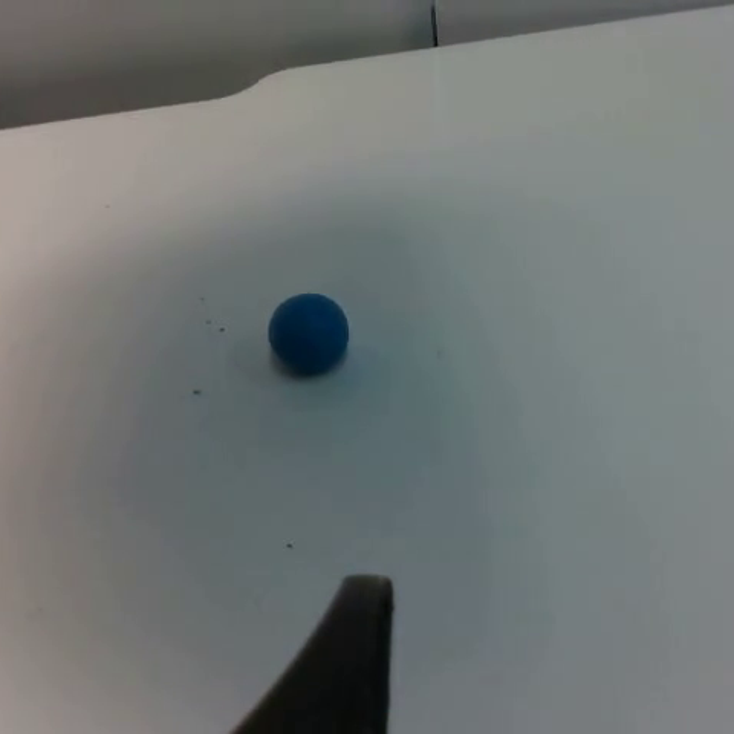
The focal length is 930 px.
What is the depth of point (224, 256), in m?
0.597
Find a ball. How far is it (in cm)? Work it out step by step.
Location: (308, 332)
Endpoints: (308, 294), (308, 378)
Size in pixels = 378 - 294 = 84 px
True size ~ 4.8 cm
Distance from the camera = focal length * true size / size in pixels = 930 * 4.8 / 84 = 53.1 cm
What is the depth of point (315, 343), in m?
0.496
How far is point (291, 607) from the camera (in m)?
0.429
